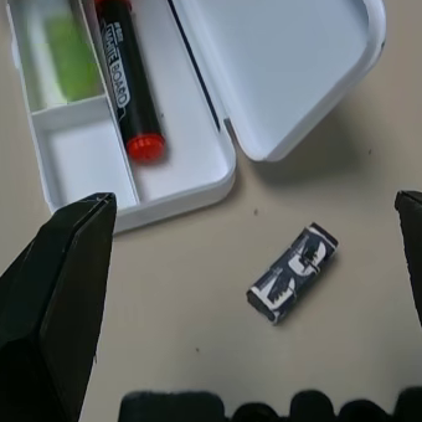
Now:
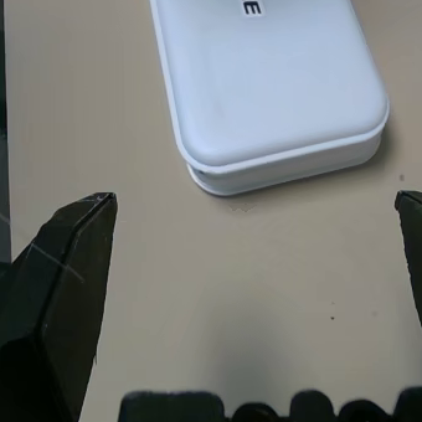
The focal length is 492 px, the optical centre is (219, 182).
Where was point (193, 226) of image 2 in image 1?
hidden
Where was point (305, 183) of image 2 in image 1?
[169, 222]
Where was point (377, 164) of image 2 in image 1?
[233, 200]
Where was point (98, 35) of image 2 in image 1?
out of view
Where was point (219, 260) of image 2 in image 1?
hidden
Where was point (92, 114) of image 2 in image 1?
out of view
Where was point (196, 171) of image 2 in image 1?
hidden
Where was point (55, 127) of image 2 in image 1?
out of view
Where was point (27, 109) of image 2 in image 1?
out of view
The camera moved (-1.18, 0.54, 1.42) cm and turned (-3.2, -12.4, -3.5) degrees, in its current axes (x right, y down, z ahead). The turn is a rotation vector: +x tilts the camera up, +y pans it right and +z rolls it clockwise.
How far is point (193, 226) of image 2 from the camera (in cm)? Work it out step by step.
In image 1: hidden, so can't triangulate
Depth by eye ≈ 20.3 cm
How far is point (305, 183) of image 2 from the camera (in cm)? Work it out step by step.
In image 1: (169, 222)
Lens distortion: small
Corrected for the turn = (169, 222) rotated by (3.2, 12.4, 3.5) degrees = (274, 195)
Shift in x = 274 − 305 = -31 px
Pixels from centre = 274 − 219 = 55 px
Depth = (focal length × move right − pixels from centre × move ahead) ÷ shift = (492 × (-1.18) − 55 × 1.42) ÷ (-31) = (-580.56 − 78.1) ÷ (-31) = -658.66 ÷ (-31) = 21.2 cm
